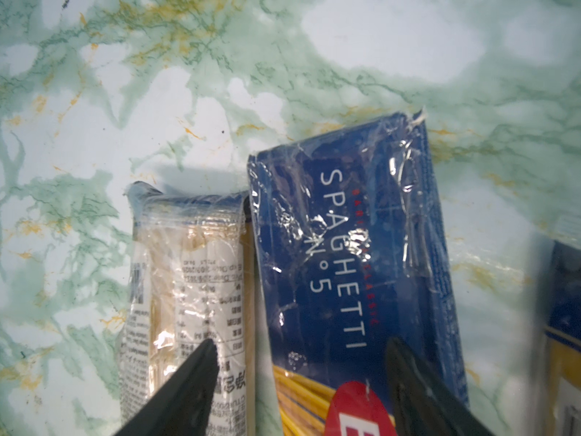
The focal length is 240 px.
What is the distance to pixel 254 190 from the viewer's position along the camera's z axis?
105mm

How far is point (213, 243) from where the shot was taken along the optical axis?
0.119 metres

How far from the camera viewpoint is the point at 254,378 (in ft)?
0.449

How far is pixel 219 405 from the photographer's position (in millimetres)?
123

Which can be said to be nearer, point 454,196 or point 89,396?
point 454,196

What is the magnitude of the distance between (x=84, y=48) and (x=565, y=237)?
300 millimetres

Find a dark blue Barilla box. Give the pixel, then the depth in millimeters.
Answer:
(348, 226), 92 millimeters

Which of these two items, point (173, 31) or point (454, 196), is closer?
point (454, 196)

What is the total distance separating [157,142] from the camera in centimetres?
16.2

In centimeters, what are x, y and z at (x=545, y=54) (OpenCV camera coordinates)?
(10.5, -6.4, 9.5)

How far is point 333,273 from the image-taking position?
0.095m

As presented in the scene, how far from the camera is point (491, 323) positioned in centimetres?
10.7

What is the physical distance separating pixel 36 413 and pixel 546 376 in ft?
1.150

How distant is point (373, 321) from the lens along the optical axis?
91 millimetres

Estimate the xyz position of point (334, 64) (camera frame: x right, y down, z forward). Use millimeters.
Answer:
(23, -74, 123)

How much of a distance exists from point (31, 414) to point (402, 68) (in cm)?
36.7

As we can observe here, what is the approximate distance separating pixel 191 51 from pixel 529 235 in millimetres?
199
